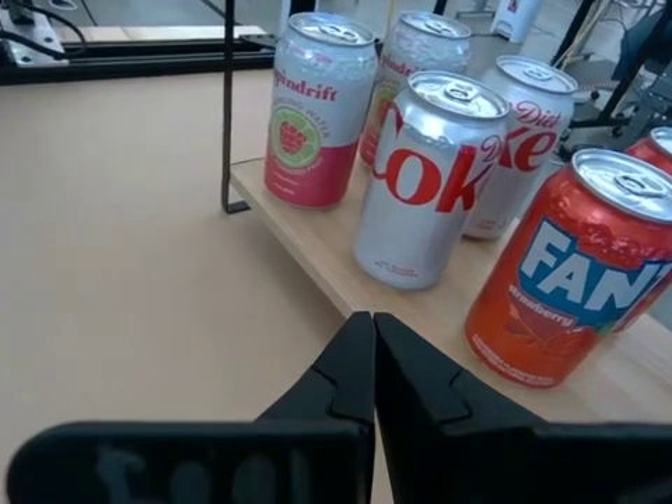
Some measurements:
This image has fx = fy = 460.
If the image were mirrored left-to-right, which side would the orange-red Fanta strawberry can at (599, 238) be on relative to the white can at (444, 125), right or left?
Left.

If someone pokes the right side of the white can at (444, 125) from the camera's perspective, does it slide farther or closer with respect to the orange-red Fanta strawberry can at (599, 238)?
Farther.

